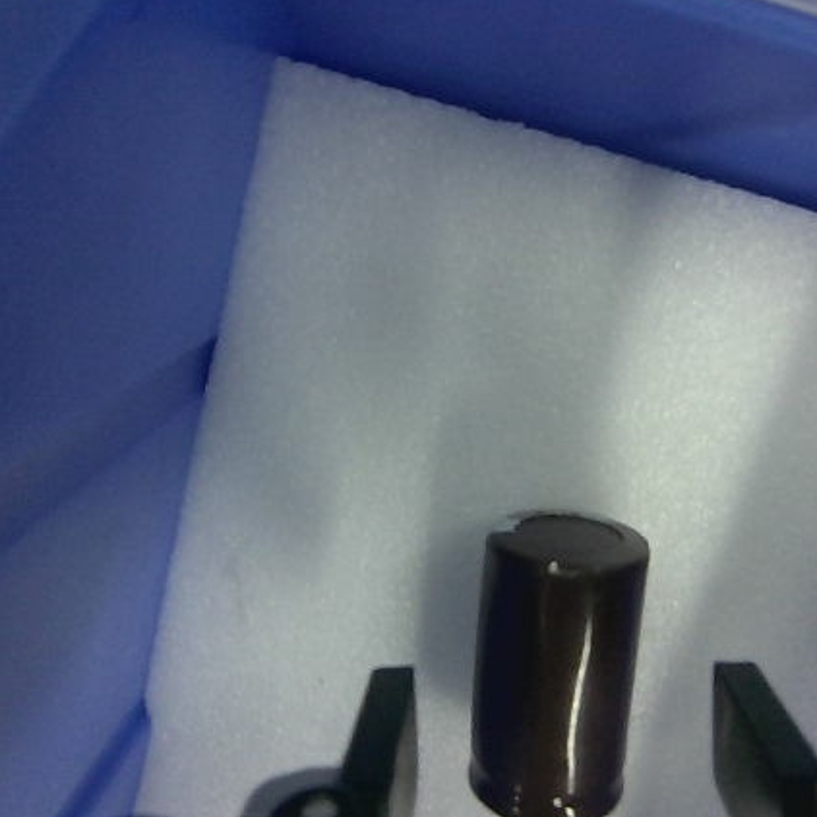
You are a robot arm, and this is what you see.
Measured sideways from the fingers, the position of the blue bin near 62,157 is 6.4 cm left.
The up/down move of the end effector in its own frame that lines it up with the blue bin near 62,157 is 9.0 cm up.
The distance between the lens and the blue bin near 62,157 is 10.7 cm.
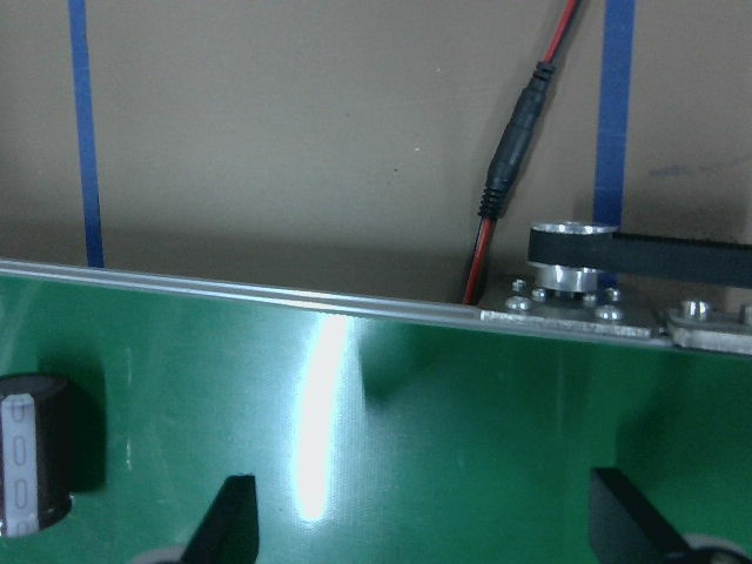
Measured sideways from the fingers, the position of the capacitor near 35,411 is 13.4 cm left.
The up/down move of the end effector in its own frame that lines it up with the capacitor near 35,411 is 1.0 cm up.
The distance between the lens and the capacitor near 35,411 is 19.2 cm.
